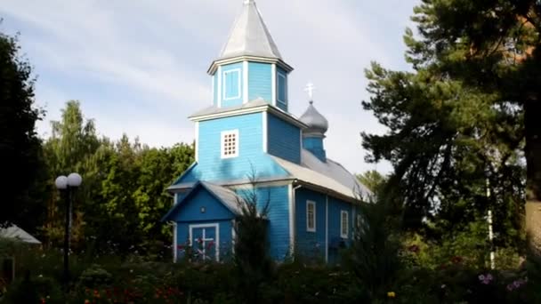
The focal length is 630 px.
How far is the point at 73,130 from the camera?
38.5 metres

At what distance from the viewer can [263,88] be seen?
89.1 ft

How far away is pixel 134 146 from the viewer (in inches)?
1654

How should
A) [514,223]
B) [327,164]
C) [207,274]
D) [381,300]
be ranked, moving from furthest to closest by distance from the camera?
[327,164], [514,223], [207,274], [381,300]

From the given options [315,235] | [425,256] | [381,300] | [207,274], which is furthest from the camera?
[315,235]

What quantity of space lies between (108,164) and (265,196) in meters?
15.0

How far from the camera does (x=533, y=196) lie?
13836 mm

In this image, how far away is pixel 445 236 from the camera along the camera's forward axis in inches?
725

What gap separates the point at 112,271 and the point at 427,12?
1103 cm

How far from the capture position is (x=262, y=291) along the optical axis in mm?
9898

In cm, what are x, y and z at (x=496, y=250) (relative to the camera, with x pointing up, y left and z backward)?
(-307, -708, -1981)

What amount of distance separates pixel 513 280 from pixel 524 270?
12.5 inches

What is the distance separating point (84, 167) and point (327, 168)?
46.3ft

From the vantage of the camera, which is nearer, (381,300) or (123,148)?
(381,300)

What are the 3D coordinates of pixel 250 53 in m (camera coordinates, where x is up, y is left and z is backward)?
(4.20, 0.86, -27.09)

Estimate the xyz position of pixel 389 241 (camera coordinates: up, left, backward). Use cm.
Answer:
(-125, -166, -883)

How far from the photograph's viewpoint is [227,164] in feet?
87.2

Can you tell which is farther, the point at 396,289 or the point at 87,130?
the point at 87,130

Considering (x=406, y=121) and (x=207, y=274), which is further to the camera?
(x=406, y=121)

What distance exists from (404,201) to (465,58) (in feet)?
13.8

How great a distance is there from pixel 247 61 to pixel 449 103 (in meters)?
13.4

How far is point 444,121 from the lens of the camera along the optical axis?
15.1 meters

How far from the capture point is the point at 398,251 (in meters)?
8.91
